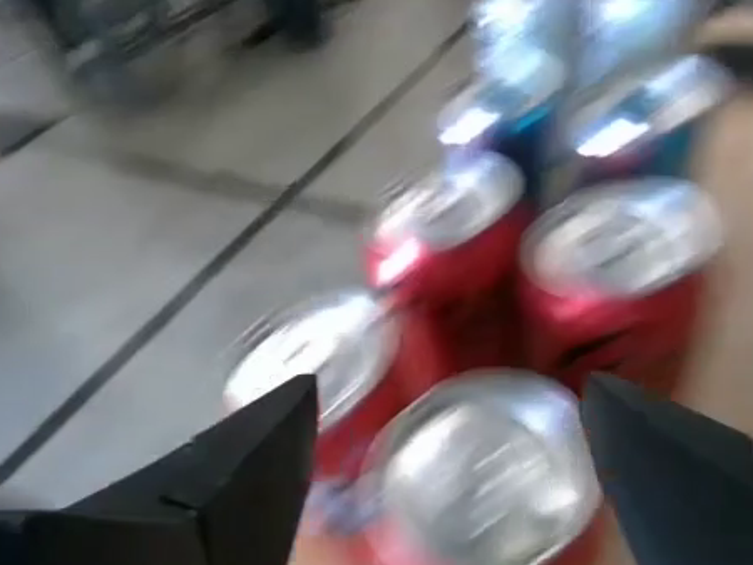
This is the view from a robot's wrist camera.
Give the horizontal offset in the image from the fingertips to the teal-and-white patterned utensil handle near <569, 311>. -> Not in the image.
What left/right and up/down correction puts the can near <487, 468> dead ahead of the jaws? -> Right by 0.010 metres, then down by 0.027 metres.
